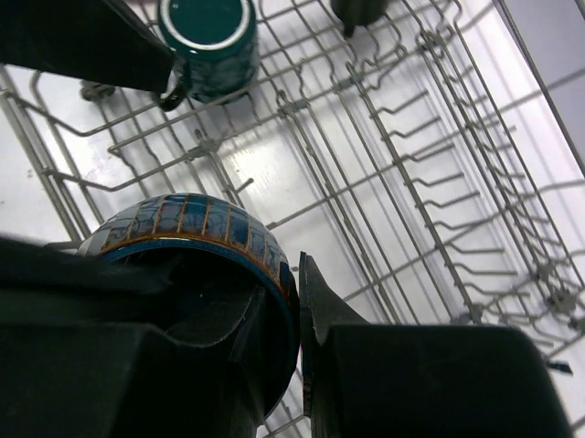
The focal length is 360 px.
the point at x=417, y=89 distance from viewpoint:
0.436 meters
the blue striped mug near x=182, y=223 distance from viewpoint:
0.106 meters
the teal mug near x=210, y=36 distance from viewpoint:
0.288 meters
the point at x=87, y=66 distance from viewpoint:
0.095 meters
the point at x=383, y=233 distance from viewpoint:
0.426 meters
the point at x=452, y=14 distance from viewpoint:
0.437 meters
